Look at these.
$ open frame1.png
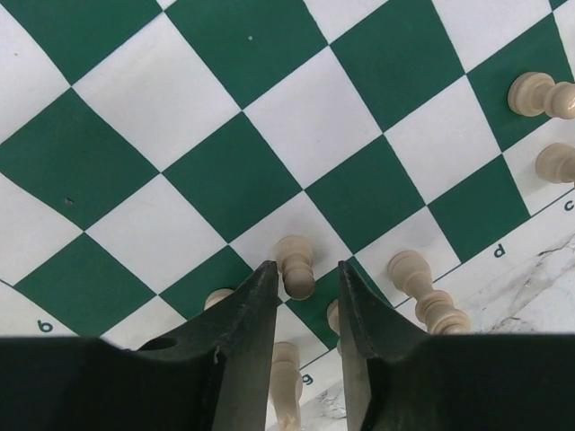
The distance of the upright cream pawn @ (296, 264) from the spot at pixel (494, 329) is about 5 inches.
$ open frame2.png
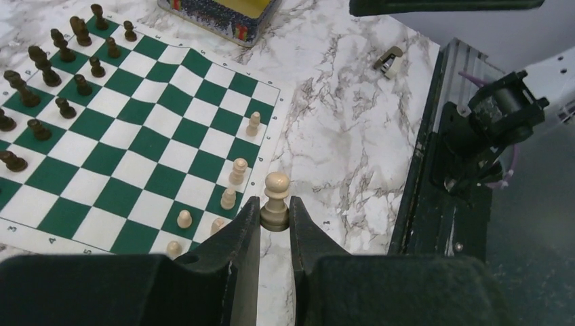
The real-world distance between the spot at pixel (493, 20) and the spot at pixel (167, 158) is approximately 28 inches.
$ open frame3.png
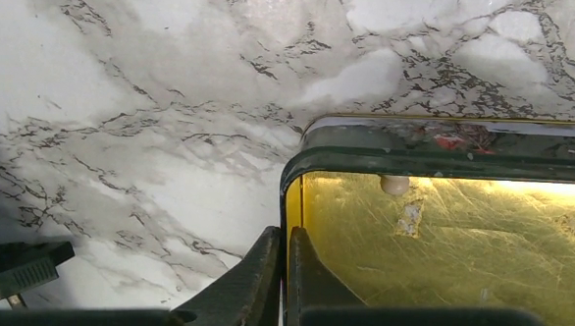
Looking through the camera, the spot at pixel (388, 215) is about 7 inches away.
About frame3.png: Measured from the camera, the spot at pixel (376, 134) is 6 inches away.
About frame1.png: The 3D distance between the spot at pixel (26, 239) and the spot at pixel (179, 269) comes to 2 inches.
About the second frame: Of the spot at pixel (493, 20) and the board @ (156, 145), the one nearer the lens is the board @ (156, 145).
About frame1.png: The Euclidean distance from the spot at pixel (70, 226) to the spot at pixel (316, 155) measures 4 inches.
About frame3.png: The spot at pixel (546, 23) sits 6 inches from the camera.
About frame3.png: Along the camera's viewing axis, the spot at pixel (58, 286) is 9 inches out.
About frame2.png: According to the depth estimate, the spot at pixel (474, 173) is 18 inches from the camera.
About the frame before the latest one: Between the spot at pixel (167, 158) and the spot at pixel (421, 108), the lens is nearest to the spot at pixel (167, 158).
